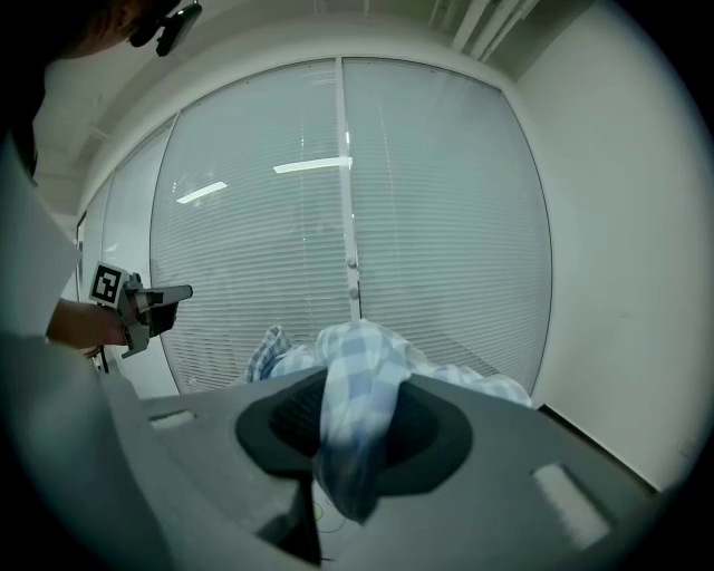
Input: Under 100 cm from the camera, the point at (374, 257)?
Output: yes
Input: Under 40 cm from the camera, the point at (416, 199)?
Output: no
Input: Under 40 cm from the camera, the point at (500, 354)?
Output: no
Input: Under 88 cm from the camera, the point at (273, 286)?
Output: yes
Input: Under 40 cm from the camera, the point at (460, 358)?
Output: no
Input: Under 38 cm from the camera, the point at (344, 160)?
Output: no
